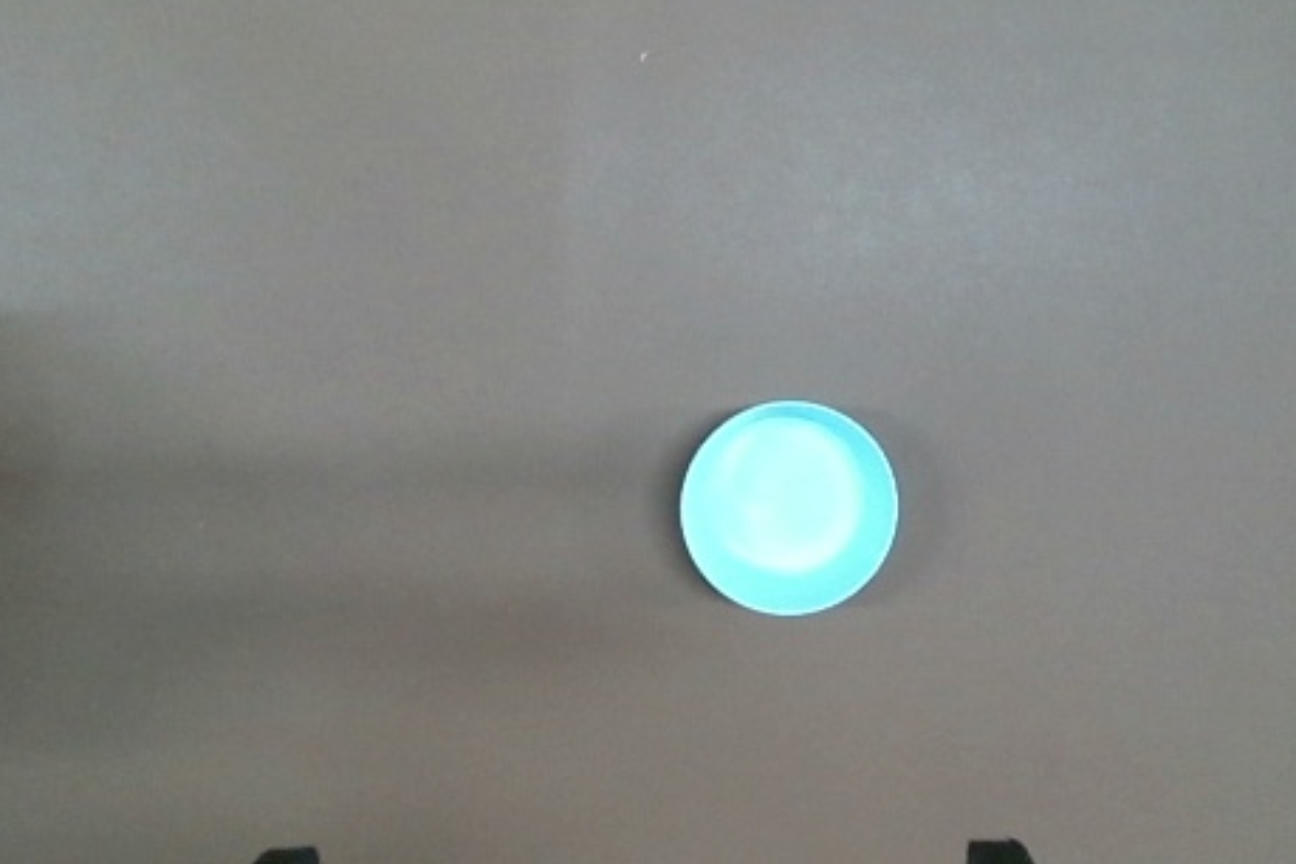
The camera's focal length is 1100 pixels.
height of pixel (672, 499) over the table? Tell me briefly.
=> It's 0.000 m up.
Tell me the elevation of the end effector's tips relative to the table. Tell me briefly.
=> The drop is 0.475 m.
